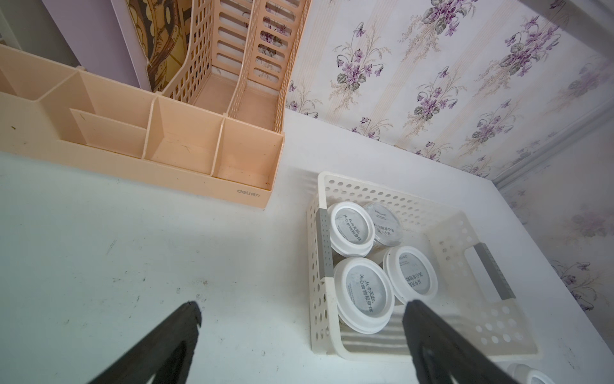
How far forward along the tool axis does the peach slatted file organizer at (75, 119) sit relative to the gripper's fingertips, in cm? 19.0cm forward.
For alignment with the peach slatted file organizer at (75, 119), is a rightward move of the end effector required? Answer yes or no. no
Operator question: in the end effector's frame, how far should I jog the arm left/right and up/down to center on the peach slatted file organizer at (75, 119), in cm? Move 25.9cm left and 4.4cm up.
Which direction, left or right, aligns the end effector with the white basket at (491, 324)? For the white basket at (491, 324), it's right.
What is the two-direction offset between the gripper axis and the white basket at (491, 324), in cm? Move 27.3cm right and 21.7cm down.
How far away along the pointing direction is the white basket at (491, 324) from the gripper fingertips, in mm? The white basket at (491, 324) is 132mm ahead.
